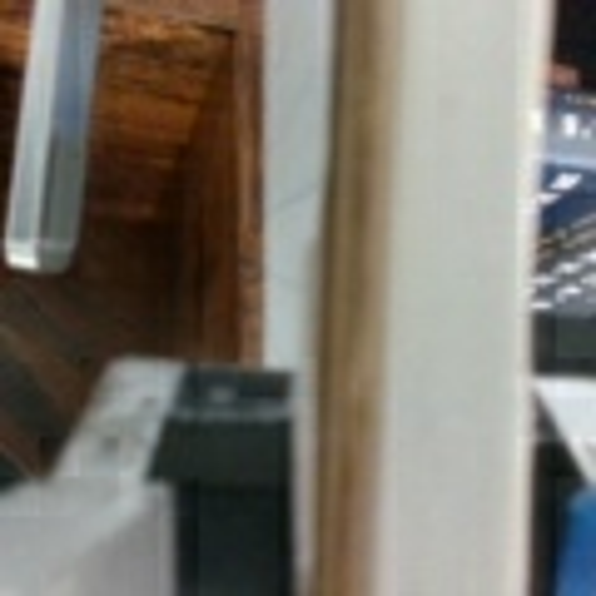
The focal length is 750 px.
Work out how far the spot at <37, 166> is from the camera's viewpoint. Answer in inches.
4.2 inches
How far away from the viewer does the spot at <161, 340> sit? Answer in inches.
12.2 inches
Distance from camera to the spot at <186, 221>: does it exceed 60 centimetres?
No
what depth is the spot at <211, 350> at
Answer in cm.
22.8 centimetres
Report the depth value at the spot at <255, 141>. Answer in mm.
210 millimetres
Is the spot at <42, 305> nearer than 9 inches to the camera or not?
No
